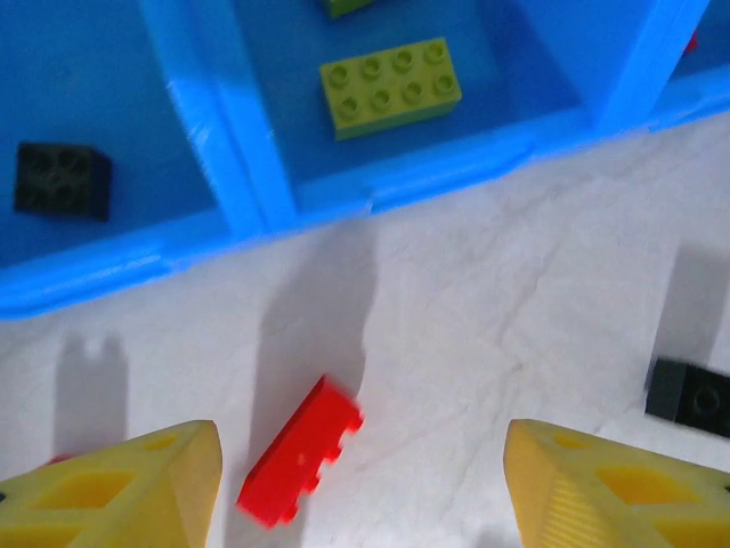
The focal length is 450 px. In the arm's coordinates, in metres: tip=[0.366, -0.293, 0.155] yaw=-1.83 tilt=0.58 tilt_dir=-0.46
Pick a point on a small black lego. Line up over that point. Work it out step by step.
Small black lego: at (62, 179)
Going straight down, the gripper lands at: (330, 382)
Gap right in the picture ≈ -0.119 m
Gap up in the picture ≈ 0.090 m
Picture right, in the arm's axes = (cos(yaw), sin(yaw)) = (cos(-1.83), sin(-1.83)) = (-0.256, -0.967)
Picture up, in the arm's axes = (-sin(yaw), cos(yaw)) = (0.967, -0.256)
Move = gap right × picture right + gap up × picture up = -0.119 × (-0.256, -0.967) + 0.090 × (0.967, -0.256) = (0.117, 0.092) m
Goal = tip + move = (0.366, -0.293) + (0.117, 0.092) = (0.483, -0.201) m
Length of the move = √(0.117² + 0.092²) = 0.149 m
Already lined up (within 0.02 m)? 0.149 ≥ 0.02, so no
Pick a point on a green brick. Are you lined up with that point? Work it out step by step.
Green brick: at (406, 85)
Going straight down, the gripper lands at: (330, 382)
Gap right in the picture ≈ 0.035 m
Gap up in the picture ≈ 0.137 m
Picture right, in the arm's axes = (cos(yaw), sin(yaw)) = (cos(-1.83), sin(-1.83)) = (-0.256, -0.967)
Picture up, in the arm's axes = (-sin(yaw), cos(yaw)) = (0.967, -0.256)
Move = gap right × picture right + gap up × picture up = 0.035 × (-0.256, -0.967) + 0.137 × (0.967, -0.256) = (0.124, -0.069) m
Goal = tip + move = (0.366, -0.293) + (0.124, -0.069) = (0.490, -0.362) m
Length of the move = √(0.124² + (-0.069)²) = 0.142 m
Lined up (within 0.02 m)? 0.142 ≥ 0.02, so no
